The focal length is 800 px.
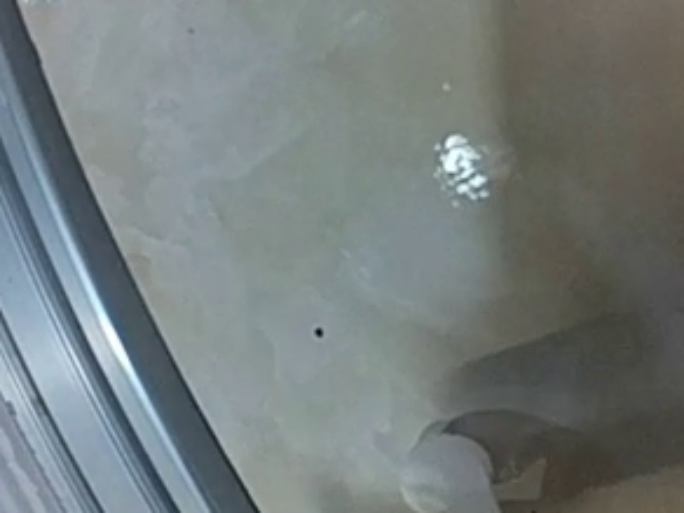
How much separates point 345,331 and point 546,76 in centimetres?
4.9

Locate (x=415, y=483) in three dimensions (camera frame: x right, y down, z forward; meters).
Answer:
(0.010, 0.034, 0.115)

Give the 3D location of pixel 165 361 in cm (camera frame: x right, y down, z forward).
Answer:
(-3.3, 2.0, 14.4)

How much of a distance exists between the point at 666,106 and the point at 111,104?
3.58 inches

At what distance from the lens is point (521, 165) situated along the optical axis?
9.4cm

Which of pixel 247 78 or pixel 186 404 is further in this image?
pixel 186 404

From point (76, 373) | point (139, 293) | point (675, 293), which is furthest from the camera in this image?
point (76, 373)

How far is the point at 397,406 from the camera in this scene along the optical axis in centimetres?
11.6

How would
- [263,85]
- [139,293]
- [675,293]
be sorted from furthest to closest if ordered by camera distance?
[139,293] > [263,85] > [675,293]

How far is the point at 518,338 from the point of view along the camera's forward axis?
0.102 m

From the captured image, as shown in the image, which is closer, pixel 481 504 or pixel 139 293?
pixel 481 504

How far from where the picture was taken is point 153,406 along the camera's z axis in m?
0.151

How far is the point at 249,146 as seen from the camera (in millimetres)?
117

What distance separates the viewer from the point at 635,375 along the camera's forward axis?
3.71 inches

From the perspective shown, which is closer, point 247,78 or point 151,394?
point 247,78

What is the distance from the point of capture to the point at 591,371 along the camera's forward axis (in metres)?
0.097

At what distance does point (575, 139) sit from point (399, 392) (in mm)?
46

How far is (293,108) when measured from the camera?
11.0cm

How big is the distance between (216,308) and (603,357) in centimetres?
6.4

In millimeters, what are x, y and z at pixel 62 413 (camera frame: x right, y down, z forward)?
(-63, 36, 171)

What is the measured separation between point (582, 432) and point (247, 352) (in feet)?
0.183

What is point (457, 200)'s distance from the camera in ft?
0.329

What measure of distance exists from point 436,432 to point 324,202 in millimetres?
37
